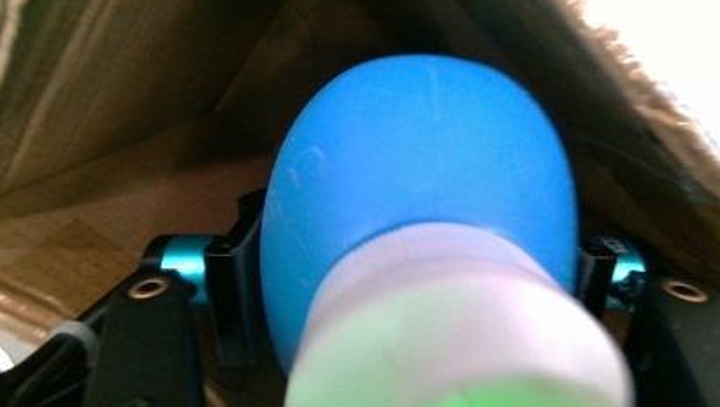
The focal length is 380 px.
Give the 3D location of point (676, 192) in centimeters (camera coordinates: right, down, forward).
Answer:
(5.6, -0.2, 6.7)

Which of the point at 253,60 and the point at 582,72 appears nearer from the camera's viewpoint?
the point at 582,72

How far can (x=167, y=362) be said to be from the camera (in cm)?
5.9

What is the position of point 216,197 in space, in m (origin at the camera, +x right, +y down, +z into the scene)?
(-0.052, -0.002, 0.138)

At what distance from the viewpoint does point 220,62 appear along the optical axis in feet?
0.52

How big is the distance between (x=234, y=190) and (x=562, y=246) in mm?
119

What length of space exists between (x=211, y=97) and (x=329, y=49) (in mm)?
66

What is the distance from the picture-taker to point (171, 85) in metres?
0.12

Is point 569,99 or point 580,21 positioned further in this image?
point 569,99

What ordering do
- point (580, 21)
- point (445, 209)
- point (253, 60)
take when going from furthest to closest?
point (253, 60) > point (445, 209) > point (580, 21)

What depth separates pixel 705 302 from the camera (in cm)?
7.0

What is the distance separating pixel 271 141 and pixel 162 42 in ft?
0.40

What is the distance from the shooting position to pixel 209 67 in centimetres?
14.9

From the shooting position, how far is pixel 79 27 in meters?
0.06

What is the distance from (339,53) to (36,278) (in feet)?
0.55

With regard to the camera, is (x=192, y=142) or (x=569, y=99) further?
(x=192, y=142)

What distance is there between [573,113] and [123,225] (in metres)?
0.10

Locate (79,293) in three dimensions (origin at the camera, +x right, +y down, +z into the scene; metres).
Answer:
(-0.046, 0.015, 0.062)

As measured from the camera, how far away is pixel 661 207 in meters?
0.08

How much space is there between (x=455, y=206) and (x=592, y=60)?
3.1 centimetres

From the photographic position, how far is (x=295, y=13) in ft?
0.64

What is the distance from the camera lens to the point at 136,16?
0.08m

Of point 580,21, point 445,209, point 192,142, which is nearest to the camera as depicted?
point 580,21
